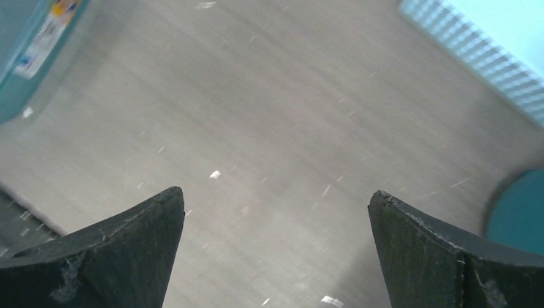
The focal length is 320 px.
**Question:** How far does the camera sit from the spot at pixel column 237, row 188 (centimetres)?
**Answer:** 43cm

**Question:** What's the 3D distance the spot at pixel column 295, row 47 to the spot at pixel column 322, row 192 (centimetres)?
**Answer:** 21cm

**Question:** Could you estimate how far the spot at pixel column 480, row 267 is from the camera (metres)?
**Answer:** 0.07m

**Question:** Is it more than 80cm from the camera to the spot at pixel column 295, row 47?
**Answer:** no

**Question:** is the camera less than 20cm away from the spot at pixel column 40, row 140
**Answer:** no

